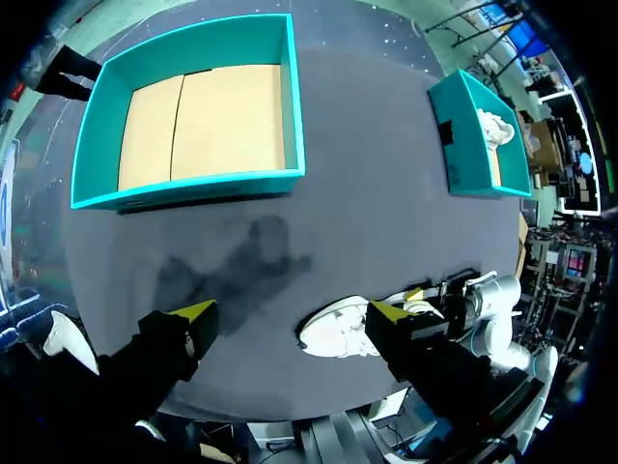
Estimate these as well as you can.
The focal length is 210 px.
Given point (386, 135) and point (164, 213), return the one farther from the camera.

point (386, 135)

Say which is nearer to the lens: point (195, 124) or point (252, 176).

point (252, 176)

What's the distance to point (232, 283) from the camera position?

34.8 cm

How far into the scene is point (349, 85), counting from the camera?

35.1 cm

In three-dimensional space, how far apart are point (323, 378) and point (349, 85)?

67.0 cm

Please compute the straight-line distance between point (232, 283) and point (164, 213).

18.4 cm

